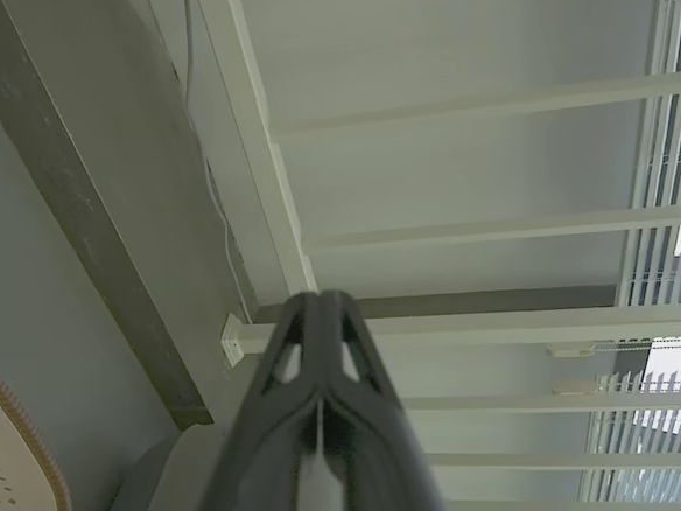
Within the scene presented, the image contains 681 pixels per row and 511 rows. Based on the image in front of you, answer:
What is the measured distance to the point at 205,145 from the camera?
41.50 inches

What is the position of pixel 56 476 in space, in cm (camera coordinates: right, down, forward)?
(-24.8, 19.4, 47.1)

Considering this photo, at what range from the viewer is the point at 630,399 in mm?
1114

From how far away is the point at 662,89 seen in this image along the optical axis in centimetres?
68.9

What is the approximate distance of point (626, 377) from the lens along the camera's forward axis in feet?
3.791

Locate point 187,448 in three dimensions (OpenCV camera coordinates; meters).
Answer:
(-0.207, 0.261, 0.747)

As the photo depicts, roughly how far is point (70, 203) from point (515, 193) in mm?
797

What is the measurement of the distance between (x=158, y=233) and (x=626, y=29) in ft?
2.573

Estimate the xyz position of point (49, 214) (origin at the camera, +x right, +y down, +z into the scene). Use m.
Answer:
(-0.370, -0.053, 0.699)

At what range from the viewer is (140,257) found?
30.21 inches

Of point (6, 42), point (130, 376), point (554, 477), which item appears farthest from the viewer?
point (554, 477)

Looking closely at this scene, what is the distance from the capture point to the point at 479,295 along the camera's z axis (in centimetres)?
127.6

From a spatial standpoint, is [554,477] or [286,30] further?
[554,477]

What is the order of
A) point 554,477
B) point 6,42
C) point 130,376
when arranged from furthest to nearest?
point 554,477 → point 130,376 → point 6,42

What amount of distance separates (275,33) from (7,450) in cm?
75.5

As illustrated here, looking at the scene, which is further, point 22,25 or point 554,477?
point 554,477

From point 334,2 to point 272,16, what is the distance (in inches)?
4.09

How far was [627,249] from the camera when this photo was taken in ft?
3.314

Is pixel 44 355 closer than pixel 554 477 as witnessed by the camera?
Yes

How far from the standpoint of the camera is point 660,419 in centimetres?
116.8

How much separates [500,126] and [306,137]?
41.9 cm

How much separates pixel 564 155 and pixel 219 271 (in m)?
0.660

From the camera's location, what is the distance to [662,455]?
1.210m
